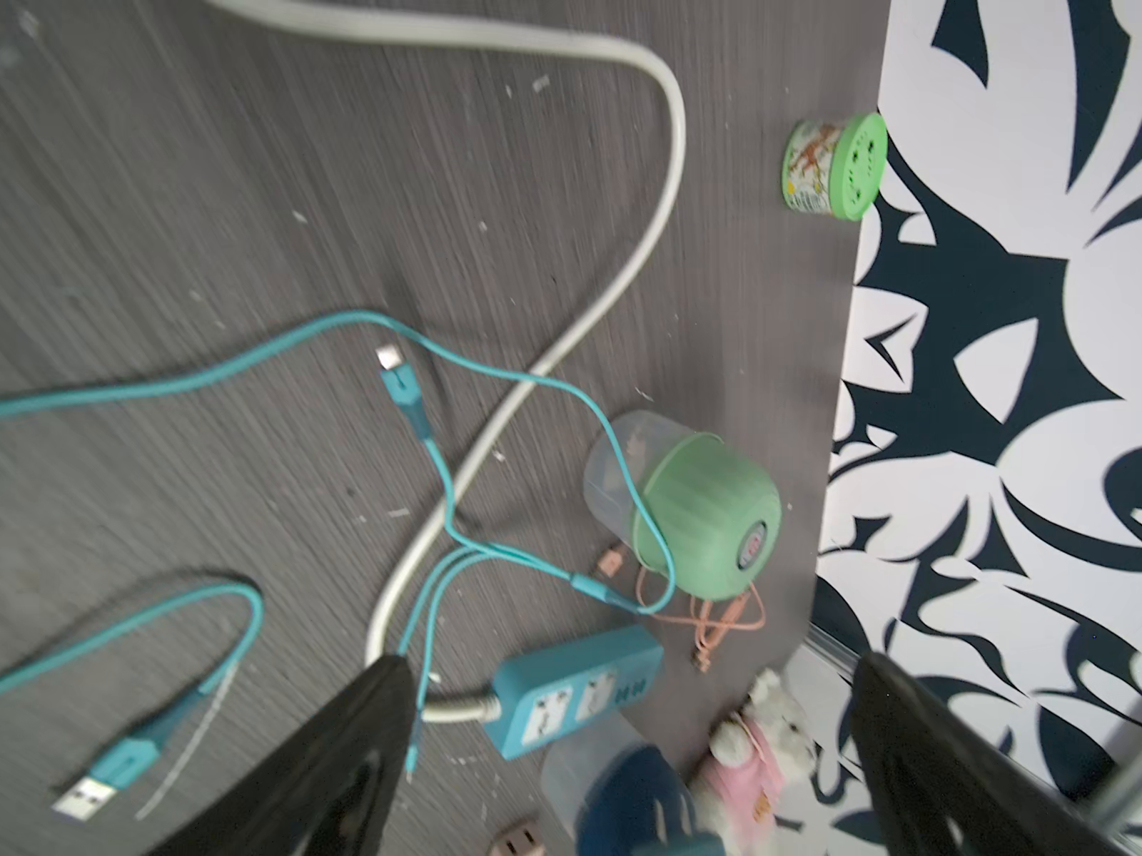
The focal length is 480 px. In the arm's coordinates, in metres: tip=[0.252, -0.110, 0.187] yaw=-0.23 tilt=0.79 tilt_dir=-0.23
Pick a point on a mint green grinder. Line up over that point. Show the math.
Mint green grinder: at (712, 497)
Where the gripper would land: (337, 405)
Offset right in the picture ≈ 0.139 m
Offset up in the picture ≈ -0.066 m
Picture right, in the arm's axes = (cos(yaw), sin(yaw)) = (cos(-0.23), sin(-0.23)) = (0.974, -0.228)
Picture up, in the arm's axes = (-sin(yaw), cos(yaw)) = (0.228, 0.974)
Move = offset right × picture right + offset up × picture up = 0.139 × (0.974, -0.228) + (-0.066) × (0.228, 0.974) = (0.120, -0.096) m
Target = tip + move = (0.252, -0.110) + (0.120, -0.096) = (0.372, -0.206) m
Length of the move = √(0.120² + (-0.096)²) = 0.154 m
Lined up already (within 0.02 m)? 0.154 ≥ 0.02, so no
